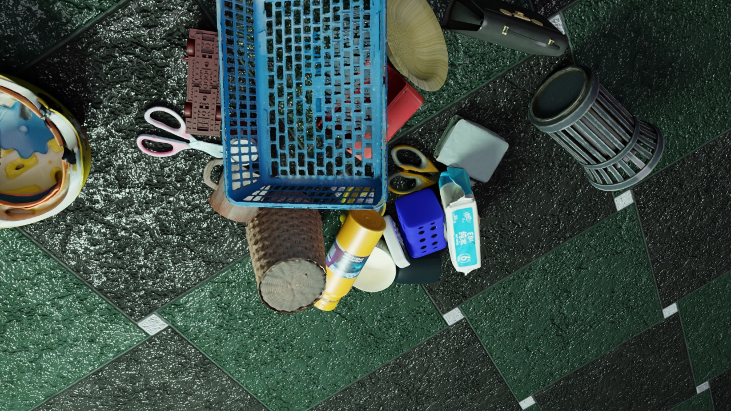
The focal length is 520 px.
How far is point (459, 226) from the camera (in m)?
1.140
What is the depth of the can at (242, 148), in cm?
90.1
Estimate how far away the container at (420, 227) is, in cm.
107.2
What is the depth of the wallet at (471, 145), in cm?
105.2
